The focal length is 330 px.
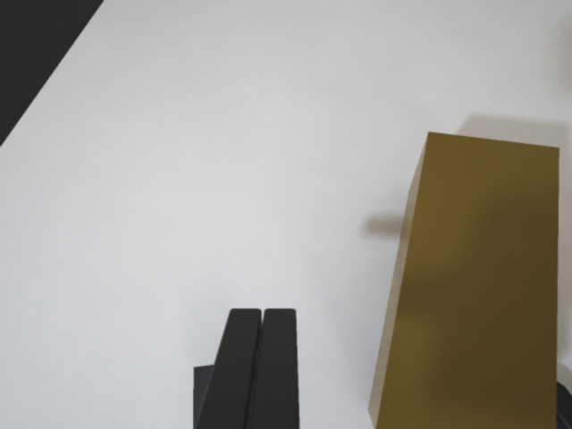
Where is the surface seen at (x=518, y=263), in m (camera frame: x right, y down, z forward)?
(0.091, 0.019, 0.130)

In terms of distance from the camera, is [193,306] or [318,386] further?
[193,306]

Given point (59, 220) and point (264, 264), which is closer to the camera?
point (264, 264)

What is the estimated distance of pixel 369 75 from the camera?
0.260 metres

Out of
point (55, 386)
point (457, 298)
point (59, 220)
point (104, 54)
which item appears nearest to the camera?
point (457, 298)

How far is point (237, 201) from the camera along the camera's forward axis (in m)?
0.236

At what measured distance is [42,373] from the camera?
0.211m

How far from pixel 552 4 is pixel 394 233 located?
0.227 m

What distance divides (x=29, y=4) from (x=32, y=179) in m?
2.220

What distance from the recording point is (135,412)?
191 mm

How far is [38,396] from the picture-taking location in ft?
0.673

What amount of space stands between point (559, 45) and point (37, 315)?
1.362 feet

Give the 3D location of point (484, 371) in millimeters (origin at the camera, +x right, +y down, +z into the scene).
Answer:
(70, 56, 118)

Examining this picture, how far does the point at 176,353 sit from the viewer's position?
20.1cm

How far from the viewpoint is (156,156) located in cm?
26.6

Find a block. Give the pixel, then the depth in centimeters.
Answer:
[474,291], 12.8 centimeters

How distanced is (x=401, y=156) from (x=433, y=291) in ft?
0.393

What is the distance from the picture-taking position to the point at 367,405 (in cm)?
17.2
